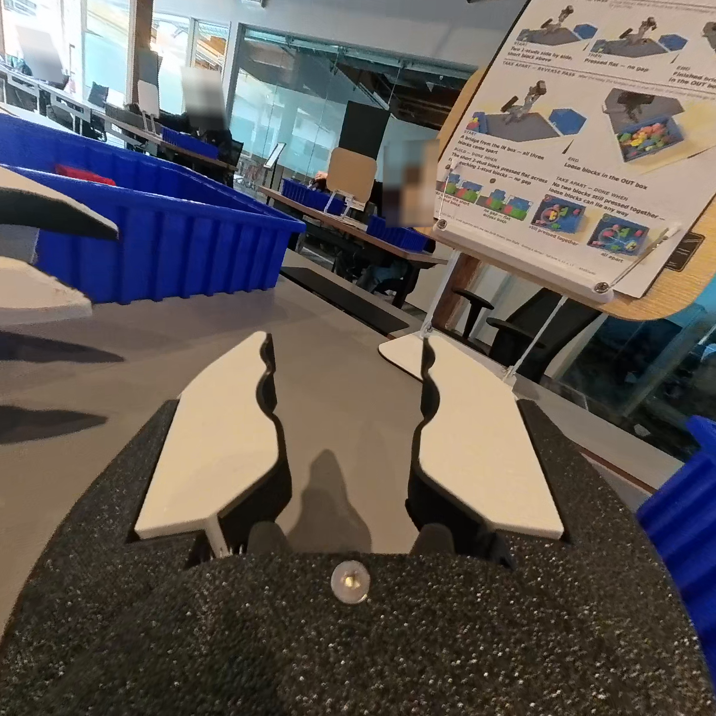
camera to pixel (286, 168) distance pls
Answer in m. No need to be exact. Number only.

4.7

Distance from pixel (27, 514) to pixel (318, 24)? Answer in m. No need to be exact. Number only.

5.7

Taking 0.52 metres as the threshold, is pixel (368, 489) beyond it from the camera? Reply YES or NO.

NO

How far is pixel (654, 333) from where the picture was taken? Answer in m. No need to be exact. Number only.

3.2

